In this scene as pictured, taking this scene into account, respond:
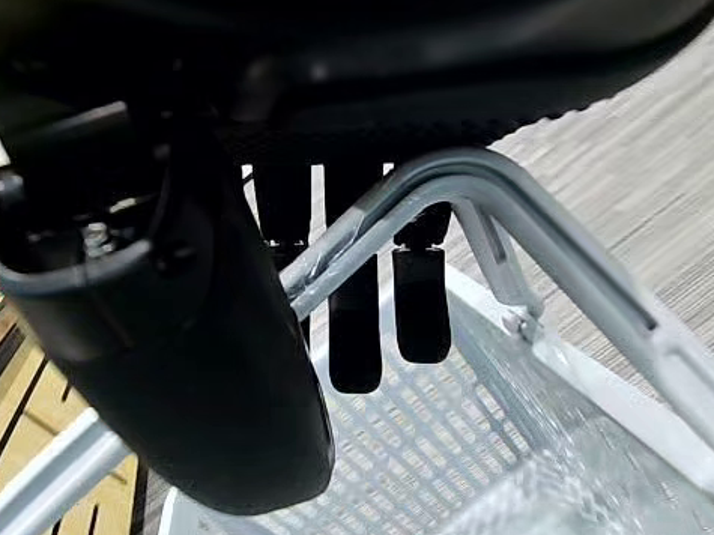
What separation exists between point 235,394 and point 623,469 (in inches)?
9.38

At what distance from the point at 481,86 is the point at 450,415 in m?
0.319

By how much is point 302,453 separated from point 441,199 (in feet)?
0.177

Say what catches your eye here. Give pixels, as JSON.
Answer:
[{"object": "smooth grey handle", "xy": [558, 280]}]

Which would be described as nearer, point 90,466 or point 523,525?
point 90,466

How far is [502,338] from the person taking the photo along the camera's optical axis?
260 mm

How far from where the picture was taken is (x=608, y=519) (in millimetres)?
333

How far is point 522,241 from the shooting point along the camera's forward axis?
0.317ft

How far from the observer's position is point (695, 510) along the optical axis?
15.4cm

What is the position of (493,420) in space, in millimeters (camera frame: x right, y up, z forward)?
(101, -114, 342)

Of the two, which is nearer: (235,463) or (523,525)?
(235,463)

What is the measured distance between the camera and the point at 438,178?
0.292 feet

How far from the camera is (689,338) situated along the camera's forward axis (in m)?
0.100

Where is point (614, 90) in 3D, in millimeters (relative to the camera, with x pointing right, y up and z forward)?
(37, 26, 73)

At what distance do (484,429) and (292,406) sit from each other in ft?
1.037

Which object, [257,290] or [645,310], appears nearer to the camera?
[257,290]

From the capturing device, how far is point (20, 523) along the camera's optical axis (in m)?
0.093

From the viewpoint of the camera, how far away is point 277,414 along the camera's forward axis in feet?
0.227
